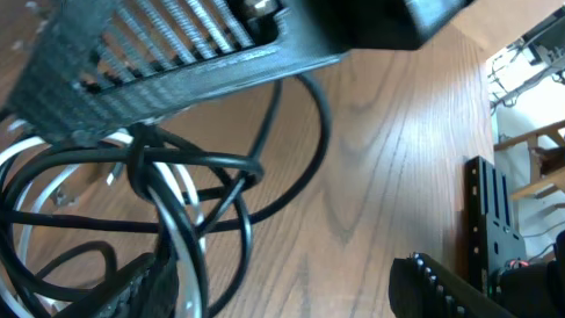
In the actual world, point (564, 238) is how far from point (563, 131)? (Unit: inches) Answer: about 78.6 in
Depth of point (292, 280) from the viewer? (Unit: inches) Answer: about 13.0 in
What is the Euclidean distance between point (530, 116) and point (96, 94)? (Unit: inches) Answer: about 120.6 in
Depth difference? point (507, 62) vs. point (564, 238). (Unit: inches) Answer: about 99.7 in
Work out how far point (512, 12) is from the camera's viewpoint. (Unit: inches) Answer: about 28.0 in
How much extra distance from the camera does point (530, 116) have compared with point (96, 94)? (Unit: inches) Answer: about 97.9 in
